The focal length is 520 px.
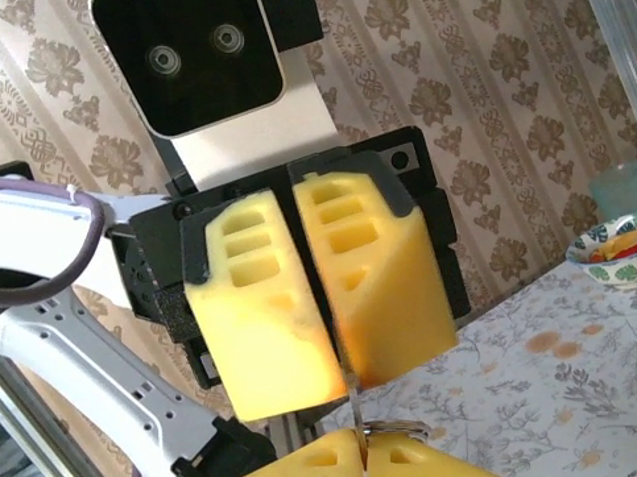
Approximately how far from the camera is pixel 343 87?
29.02 inches

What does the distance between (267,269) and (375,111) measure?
66.7 cm

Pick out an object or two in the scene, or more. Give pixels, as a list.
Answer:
- key (358, 409)

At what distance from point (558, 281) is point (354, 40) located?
438mm

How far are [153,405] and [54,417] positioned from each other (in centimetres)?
38.5

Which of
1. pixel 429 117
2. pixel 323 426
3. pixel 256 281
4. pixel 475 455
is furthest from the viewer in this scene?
pixel 429 117

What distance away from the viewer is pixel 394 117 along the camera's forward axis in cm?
75.1

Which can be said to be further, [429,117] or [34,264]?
[429,117]

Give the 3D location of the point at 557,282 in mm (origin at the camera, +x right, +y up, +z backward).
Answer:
(323, -59, -671)

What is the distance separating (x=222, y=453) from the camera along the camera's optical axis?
409 mm

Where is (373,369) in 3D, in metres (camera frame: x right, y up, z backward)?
(0.010, -0.024, -0.094)

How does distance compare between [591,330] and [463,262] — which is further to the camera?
[463,262]

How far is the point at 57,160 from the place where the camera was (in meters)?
0.691

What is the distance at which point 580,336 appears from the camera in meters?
0.530

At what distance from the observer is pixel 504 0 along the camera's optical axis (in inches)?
29.82

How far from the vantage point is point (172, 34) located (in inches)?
5.55

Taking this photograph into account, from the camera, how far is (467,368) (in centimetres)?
60.0

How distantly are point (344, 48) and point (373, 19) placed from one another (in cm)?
5.9
